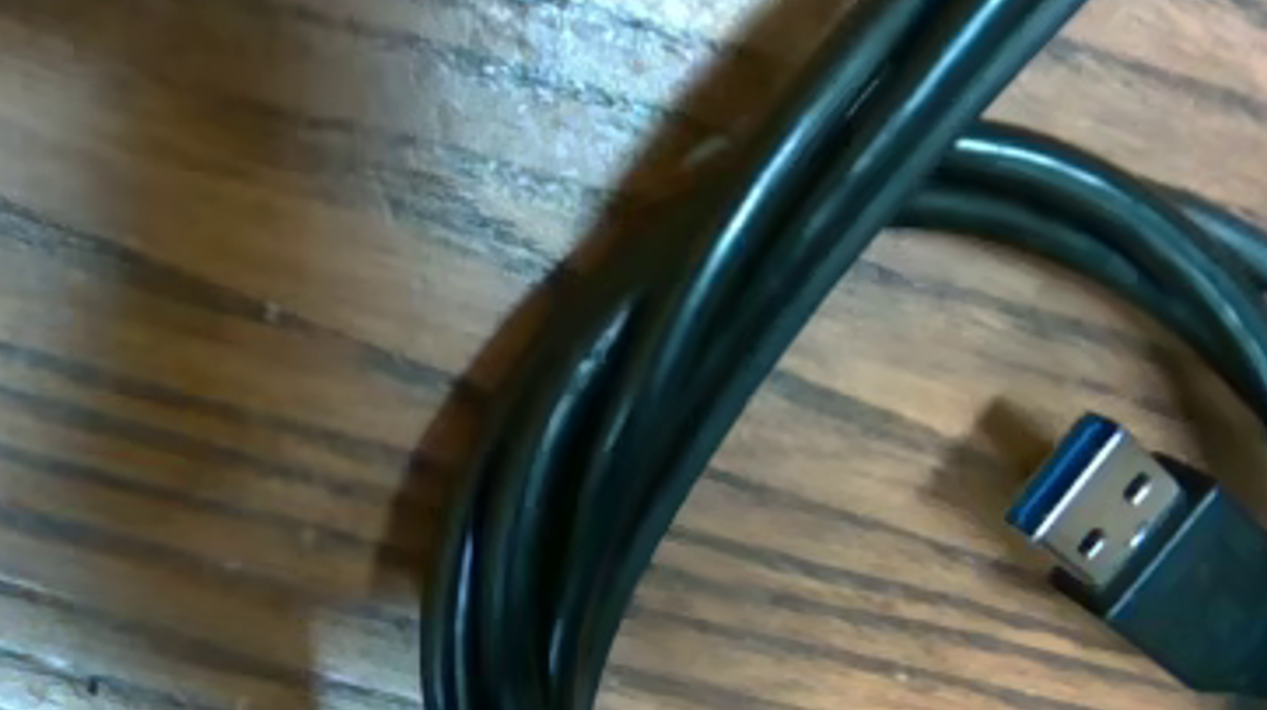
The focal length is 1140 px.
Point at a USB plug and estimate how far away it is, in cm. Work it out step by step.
Location: (1177, 568)
Edges: (1128, 637), (1235, 498)
Size in the image = √((1235 − 1128)² + (637 − 498)²) = 175 px
Real size ≈ 1.5 cm
Depth = focal length × real size / size in the image = 1140 × 1.5 / 175 = 9.8 cm
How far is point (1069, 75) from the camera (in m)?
0.100
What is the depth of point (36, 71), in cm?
8.4
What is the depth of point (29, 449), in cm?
9.2
